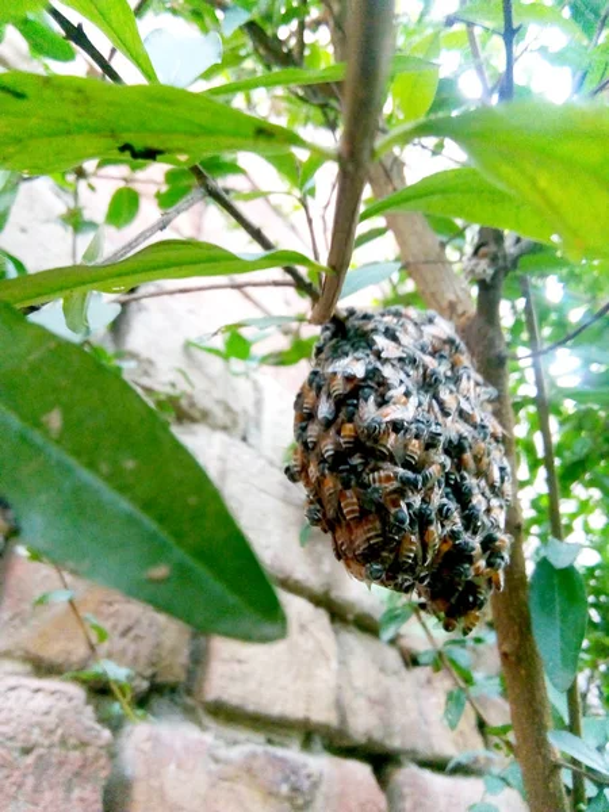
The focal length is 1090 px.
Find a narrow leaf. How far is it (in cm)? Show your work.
Position in the image: (466, 203)
Edge pixels: (368, 206), (551, 226)
Span in pixels = sqrt((551 - 368)^2 + (226 - 206)^2) = 184 px
Physical span: about 4.9 cm
Depth = focal length * physical span / span in pixels = 1090 * 4.9 / 184 = 29.0 cm
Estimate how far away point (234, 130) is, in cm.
23.7
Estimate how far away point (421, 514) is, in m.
0.305
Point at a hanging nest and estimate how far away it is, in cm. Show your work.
Position in the image: (405, 459)
Edge pixels: (353, 310), (464, 632)
Span in pixels = sqrt((464 - 353)^2 + (632 - 310)^2) = 341 px
Physical span: about 10.0 cm
Depth = focal length * physical span / span in pixels = 1090 * 10.0 / 341 = 32.0 cm
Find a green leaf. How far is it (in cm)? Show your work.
Position in the image: (310, 76)
Edge pixels: (205, 92), (429, 62)
Span in pixels = sqrt((429 - 205)^2 + (92 - 62)^2) = 226 px
Physical span: about 5.9 cm
Depth = focal length * physical span / span in pixels = 1090 * 5.9 / 226 = 28.5 cm
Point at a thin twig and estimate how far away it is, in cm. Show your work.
Position in the image: (203, 288)
Edge pixels: (114, 299), (292, 282)
Span in pixels = sqrt((292 - 114)^2 + (299 - 282)^2) = 179 px
Physical span: about 5.8 cm
Depth = focal length * physical span / span in pixels = 1090 * 5.8 / 179 = 35.3 cm
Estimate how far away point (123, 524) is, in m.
0.212
